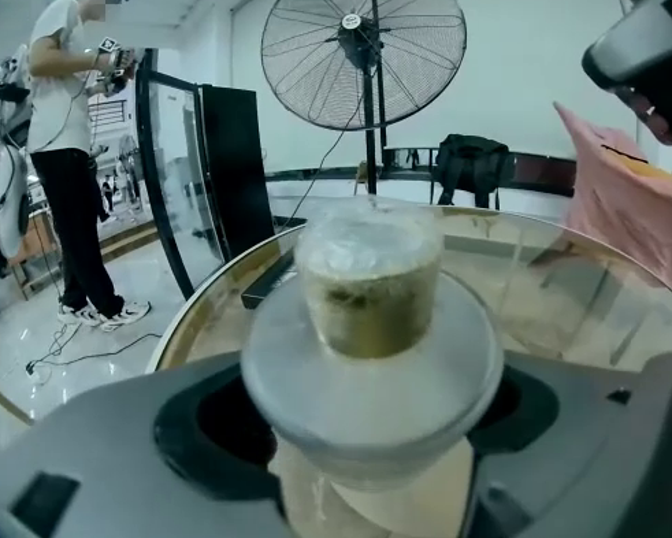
distance from camera to pixel (x=212, y=199)	1.04 meters
point-to-point distance pixel (x=200, y=170)–pixel (x=212, y=199)	0.17 meters
camera-to-black bag near (x=474, y=164) distance	0.87 meters
farthest of pixel (x=271, y=173) and pixel (x=435, y=169)	pixel (x=271, y=173)
